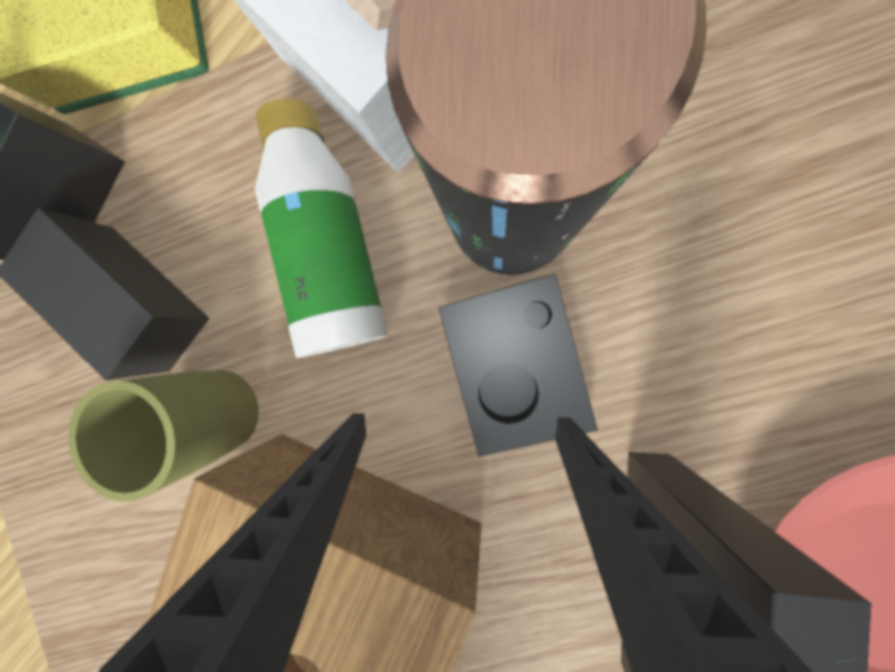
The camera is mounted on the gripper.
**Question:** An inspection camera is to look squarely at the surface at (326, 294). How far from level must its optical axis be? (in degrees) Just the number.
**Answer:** 71

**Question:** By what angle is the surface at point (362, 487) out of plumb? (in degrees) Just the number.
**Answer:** 0

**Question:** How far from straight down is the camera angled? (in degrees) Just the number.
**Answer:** 8

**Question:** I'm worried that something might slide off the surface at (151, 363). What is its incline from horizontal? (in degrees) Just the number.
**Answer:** 90

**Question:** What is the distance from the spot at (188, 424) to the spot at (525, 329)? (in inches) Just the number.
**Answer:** 6.3

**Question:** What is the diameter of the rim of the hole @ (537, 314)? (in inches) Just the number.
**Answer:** 0.5

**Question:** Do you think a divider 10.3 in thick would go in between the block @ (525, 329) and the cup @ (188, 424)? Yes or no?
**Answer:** No.

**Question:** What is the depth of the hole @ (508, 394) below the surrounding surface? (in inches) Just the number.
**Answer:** 0.6

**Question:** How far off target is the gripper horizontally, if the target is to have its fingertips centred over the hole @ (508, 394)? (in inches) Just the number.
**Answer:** 0.7

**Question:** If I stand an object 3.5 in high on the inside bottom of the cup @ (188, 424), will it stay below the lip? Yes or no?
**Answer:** No.

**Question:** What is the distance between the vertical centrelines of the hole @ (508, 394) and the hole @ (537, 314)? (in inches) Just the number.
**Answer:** 1.6

